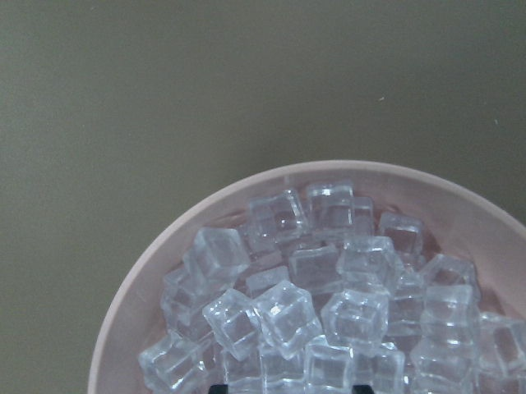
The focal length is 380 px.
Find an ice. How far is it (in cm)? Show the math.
Location: (283, 308)
Endpoints: (269, 290), (305, 343)
Apparent size = sqrt((305 - 269)^2 + (343 - 290)^2) = 64 px
True size ≈ 2.8 cm
Distance = focal length * true size / apparent size = 380 * 2.8 / 64 = 16.6 cm
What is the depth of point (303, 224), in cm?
17.1
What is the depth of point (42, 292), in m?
0.256
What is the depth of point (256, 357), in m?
0.179
